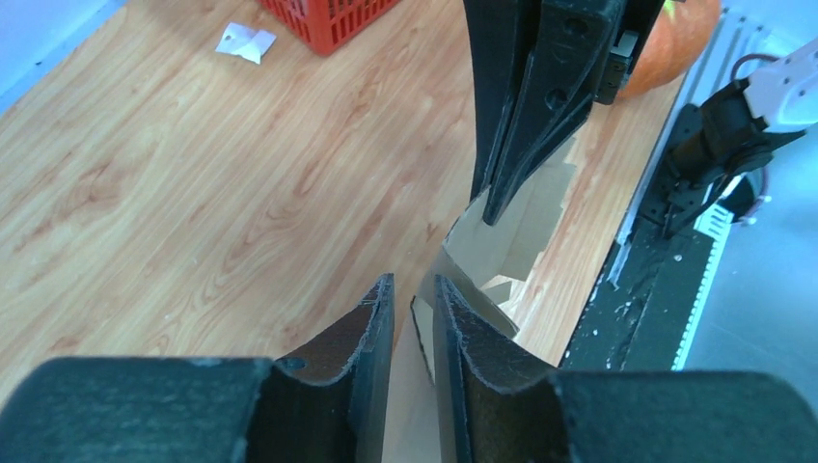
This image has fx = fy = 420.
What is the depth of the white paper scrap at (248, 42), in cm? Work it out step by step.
Real span ≈ 6.4 cm
Edges: (222, 35), (268, 49)
Span in the image = √((268 - 222)² + (49 - 35)²) = 48 px
Depth = focal length · real span / span in the image = 420 · 6.4 / 48 = 56.0 cm
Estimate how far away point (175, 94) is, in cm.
51.6
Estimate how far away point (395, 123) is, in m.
0.538
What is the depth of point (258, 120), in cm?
51.8
